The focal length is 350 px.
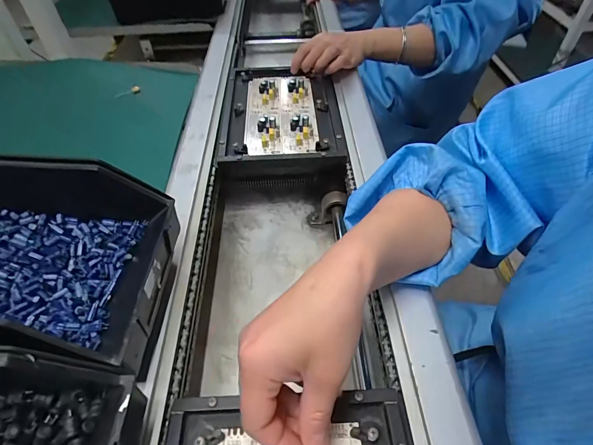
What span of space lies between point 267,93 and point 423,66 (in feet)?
1.060

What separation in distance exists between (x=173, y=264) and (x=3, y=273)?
0.447ft

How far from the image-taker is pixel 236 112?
20.80 inches

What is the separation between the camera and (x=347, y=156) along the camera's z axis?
1.530 ft

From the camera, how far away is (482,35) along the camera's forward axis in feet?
2.164

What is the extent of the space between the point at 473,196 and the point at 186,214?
0.935ft

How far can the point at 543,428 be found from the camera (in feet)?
0.798

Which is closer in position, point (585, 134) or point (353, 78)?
point (585, 134)

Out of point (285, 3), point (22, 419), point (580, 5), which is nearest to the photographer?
point (22, 419)

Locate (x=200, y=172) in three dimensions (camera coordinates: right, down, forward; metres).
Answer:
(-0.122, -0.063, 0.444)

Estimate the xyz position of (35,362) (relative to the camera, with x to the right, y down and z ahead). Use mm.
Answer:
(-140, 75, 190)

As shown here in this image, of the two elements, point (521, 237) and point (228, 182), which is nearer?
point (521, 237)

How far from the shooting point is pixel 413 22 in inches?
25.78

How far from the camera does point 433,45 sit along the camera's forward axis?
653 millimetres

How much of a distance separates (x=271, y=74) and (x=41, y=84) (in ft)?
1.174

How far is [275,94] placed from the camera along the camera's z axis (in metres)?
0.564

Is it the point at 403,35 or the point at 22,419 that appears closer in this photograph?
the point at 22,419

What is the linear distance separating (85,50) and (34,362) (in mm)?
790

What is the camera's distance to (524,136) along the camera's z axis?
28.4cm

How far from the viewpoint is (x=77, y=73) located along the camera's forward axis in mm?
539

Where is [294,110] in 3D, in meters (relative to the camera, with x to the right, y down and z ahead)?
(-0.004, -0.174, 0.549)

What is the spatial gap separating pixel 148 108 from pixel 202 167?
0.614 feet

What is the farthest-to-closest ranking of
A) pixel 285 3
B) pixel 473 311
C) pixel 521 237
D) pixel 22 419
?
1. pixel 285 3
2. pixel 473 311
3. pixel 521 237
4. pixel 22 419
